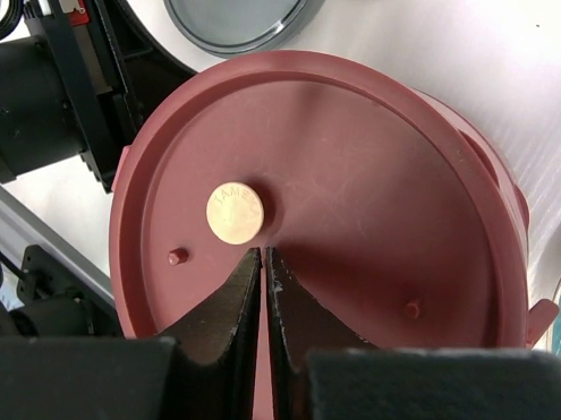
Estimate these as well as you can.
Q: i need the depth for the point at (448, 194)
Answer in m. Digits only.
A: 0.116
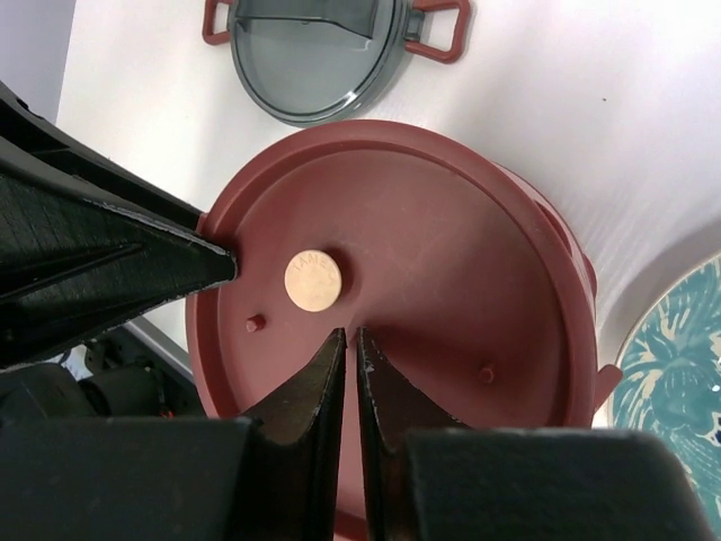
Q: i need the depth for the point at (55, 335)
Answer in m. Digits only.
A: 0.142
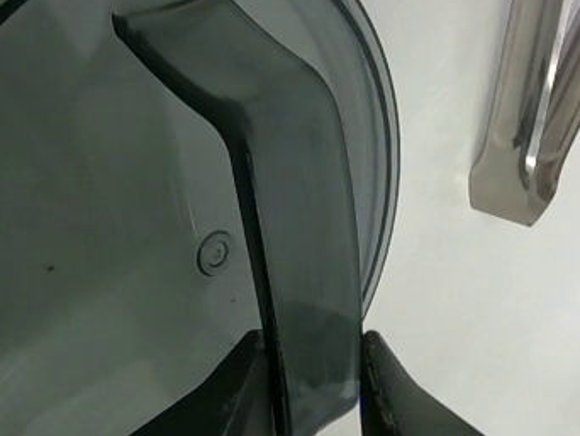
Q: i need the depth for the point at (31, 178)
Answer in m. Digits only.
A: 0.136
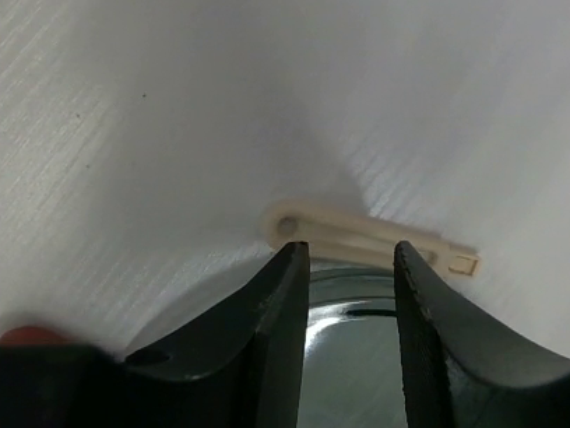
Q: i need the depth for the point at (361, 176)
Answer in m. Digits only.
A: 0.157
